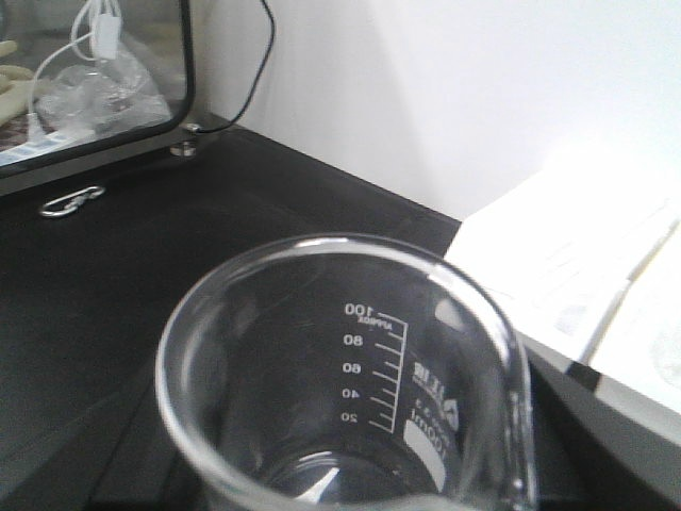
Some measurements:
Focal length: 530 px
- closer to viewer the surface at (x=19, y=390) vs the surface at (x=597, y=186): The surface at (x=19, y=390).
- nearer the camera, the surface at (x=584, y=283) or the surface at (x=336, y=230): The surface at (x=584, y=283).
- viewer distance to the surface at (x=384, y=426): 13 centimeters.
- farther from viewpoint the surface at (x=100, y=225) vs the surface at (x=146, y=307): The surface at (x=100, y=225).
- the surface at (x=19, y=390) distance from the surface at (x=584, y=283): 57 centimeters.
